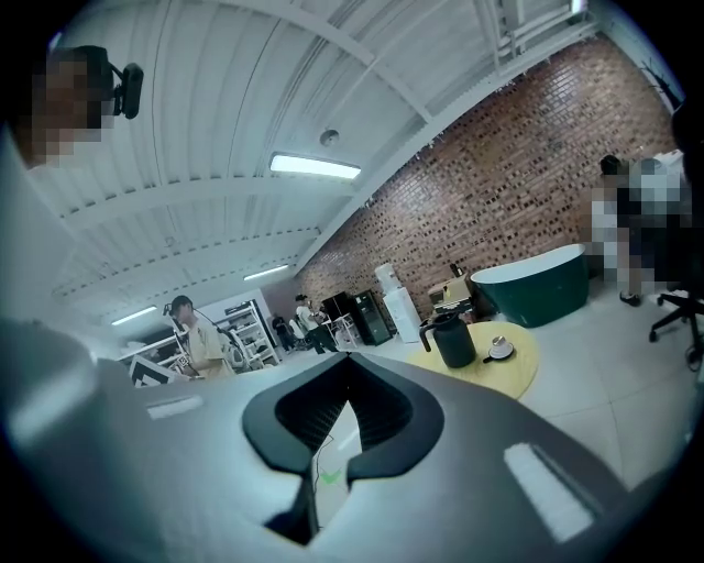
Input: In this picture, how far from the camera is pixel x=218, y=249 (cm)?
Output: About 263.5 cm.
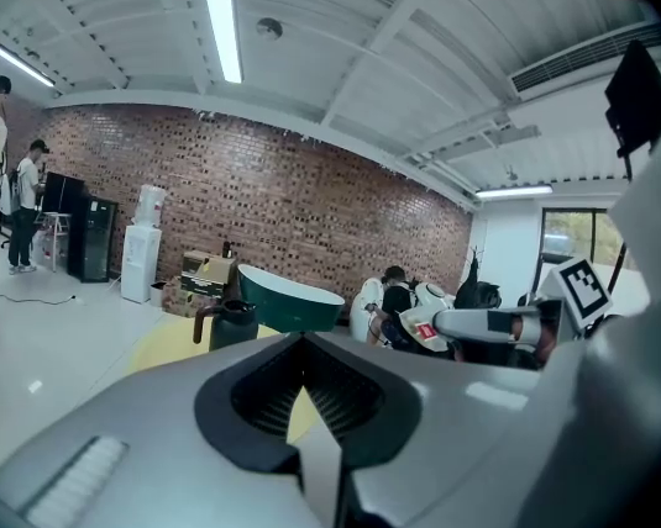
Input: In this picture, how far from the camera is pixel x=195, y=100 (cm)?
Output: About 147.3 cm.
